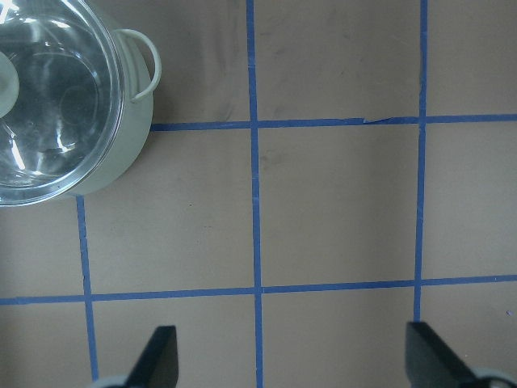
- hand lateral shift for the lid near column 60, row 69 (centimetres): left by 25.7
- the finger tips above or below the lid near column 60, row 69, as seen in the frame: below
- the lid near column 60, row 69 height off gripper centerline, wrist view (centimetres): up by 18.2
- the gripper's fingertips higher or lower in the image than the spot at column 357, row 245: lower
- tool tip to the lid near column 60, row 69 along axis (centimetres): 31.2
